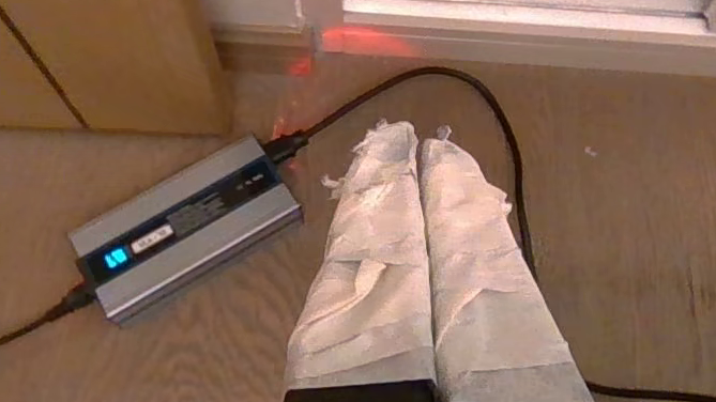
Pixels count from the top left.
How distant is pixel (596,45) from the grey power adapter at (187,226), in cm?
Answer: 49.9 cm.
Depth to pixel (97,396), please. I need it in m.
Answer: 0.689 m.
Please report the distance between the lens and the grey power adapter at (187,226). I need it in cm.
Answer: 70.1 cm.
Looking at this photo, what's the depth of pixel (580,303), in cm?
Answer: 73.1 cm.
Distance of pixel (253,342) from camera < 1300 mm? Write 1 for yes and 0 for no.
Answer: 1
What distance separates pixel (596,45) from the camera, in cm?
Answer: 80.2 cm.
